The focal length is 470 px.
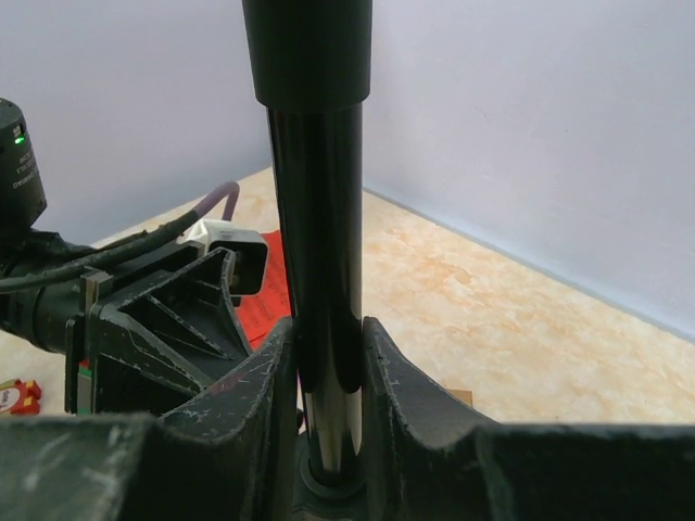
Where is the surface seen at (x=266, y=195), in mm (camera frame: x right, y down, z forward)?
(-144, -114, 835)

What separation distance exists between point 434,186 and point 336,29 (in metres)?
0.708

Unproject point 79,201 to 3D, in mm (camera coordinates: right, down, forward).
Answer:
(-431, -95, 749)

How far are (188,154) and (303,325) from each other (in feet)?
2.658

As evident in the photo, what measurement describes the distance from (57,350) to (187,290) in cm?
7.3

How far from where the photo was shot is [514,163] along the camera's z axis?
25.71 inches

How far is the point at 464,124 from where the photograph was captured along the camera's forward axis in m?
0.681

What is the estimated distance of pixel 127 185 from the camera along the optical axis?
0.795 metres

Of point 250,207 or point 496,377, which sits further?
point 250,207

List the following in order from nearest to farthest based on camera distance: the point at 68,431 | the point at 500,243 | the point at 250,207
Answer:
the point at 68,431, the point at 500,243, the point at 250,207

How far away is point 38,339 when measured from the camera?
0.231m

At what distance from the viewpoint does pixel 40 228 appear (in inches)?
28.48

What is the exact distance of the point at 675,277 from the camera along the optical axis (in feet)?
1.855

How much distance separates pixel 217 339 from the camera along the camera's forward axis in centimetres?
21.5

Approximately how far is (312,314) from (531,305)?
21.47 inches

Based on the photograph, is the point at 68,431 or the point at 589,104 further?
the point at 589,104

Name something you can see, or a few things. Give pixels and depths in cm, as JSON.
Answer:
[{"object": "pole", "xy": [318, 216], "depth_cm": 10.3}]

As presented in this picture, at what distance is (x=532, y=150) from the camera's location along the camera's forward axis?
62.6 cm
